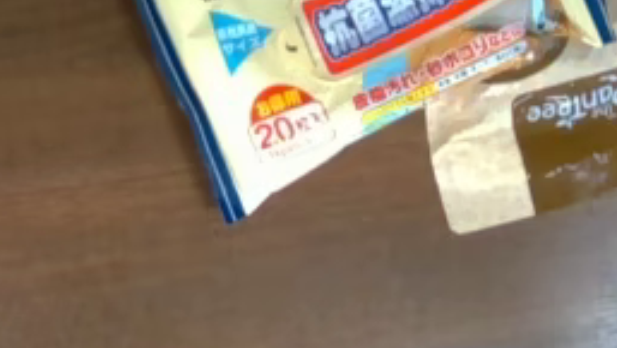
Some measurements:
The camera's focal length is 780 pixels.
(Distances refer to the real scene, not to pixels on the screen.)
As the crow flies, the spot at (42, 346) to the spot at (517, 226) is 24.7 cm.
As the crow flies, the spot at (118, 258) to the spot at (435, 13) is 18.7 cm.
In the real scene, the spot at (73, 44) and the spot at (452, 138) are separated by 19.5 cm, point to point.
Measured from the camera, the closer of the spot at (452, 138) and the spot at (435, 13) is the spot at (435, 13).
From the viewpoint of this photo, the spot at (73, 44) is 36.8 cm away.
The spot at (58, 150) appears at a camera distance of 36.6 cm.
